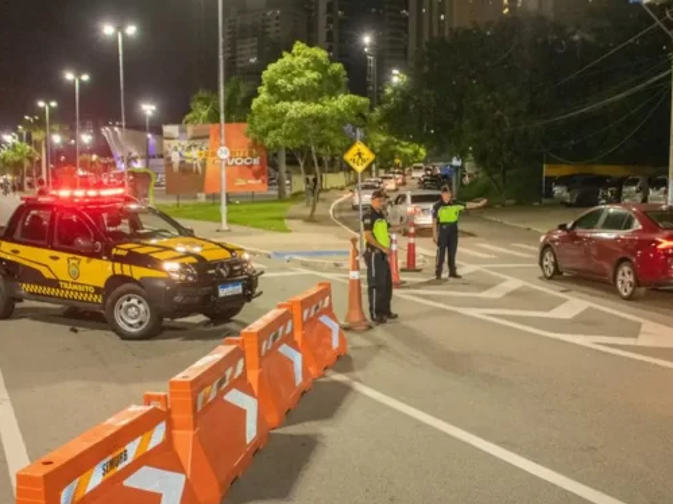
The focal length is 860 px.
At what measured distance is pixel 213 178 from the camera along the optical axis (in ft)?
158

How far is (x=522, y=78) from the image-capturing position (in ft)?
153

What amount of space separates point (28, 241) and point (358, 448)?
7199mm

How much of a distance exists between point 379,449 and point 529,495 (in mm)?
1320

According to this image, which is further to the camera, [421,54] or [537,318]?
[421,54]

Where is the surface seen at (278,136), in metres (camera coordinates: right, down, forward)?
(-2.45, -4.87, 36.21)

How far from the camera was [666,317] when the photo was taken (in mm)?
12734

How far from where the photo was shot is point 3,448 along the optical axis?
662cm

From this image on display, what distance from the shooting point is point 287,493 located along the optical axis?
18.5 ft

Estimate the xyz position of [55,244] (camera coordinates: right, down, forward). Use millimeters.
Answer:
(-3846, -101, 11652)

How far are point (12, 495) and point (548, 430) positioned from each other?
412 centimetres

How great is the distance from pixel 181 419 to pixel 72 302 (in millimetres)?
7094

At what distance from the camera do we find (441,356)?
9.96 metres

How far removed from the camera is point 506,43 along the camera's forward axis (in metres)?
48.6

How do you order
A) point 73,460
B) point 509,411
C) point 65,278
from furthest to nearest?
1. point 65,278
2. point 509,411
3. point 73,460

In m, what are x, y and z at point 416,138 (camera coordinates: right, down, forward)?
(4.71, -6.76, 51.08)

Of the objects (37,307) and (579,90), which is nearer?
(37,307)

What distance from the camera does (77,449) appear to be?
3716 mm

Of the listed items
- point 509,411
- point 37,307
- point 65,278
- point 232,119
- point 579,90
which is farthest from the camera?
point 232,119

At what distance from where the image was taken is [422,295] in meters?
15.0

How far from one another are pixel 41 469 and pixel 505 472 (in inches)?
140

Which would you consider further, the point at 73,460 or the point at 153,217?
the point at 153,217

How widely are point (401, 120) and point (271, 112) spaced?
17221mm
